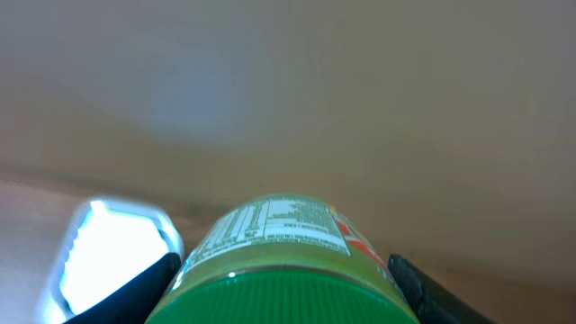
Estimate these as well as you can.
In this image, the depth of the spot at (190, 151) is roughly 12 inches.
The difference in camera distance, the spot at (162, 18) minus the spot at (102, 305), is 5 inches.
The camera is separated from the spot at (22, 305) by 11 inches.
The camera sees the spot at (413, 196) at a depth of 12 inches.
Relative to the camera, the spot at (181, 43) sits at a depth of 8 inches.
